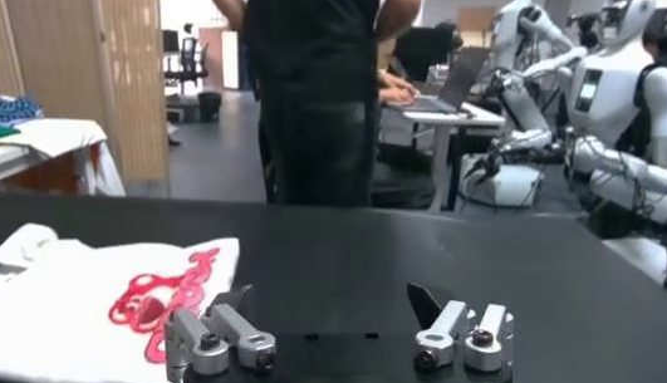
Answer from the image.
1. Report the depth value at the T-shirt at (59, 317). Say it as you would aloud.
fourteen inches
2. Report the depth value at pixel (446, 275). Say it as you would aloud.
twenty inches
3. Report the depth value at pixel (398, 254). Say it as you would aloud.
twenty-two inches
